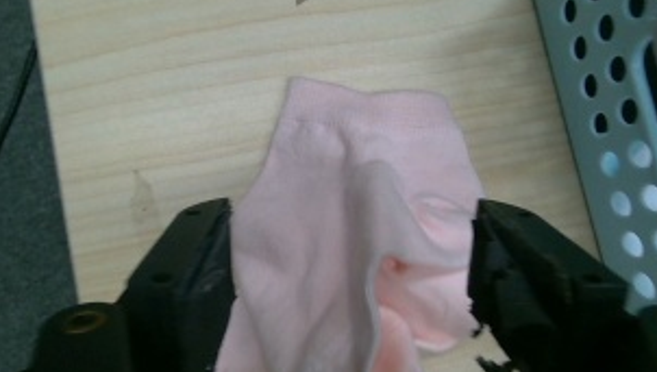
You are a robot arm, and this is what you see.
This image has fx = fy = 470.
Range to the pink sock at (346, 310) in metres? No need to be exact. Digits only. Answer: 0.17
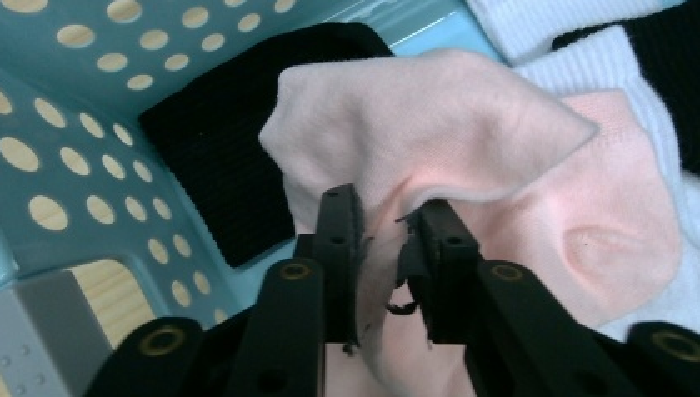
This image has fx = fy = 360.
Range to pixel (20, 110) in metres? No need to be exact. Digits only. Answer: 0.09
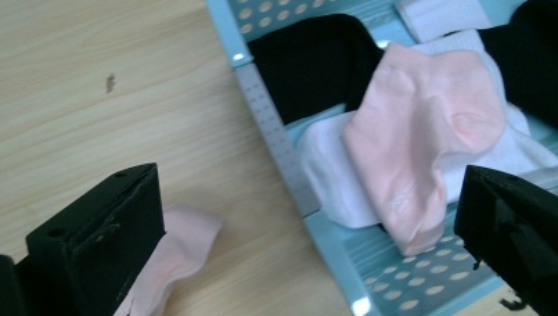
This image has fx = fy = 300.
Range to pixel (349, 69) in metres? No need to be exact. Digits only. Answer: 0.23
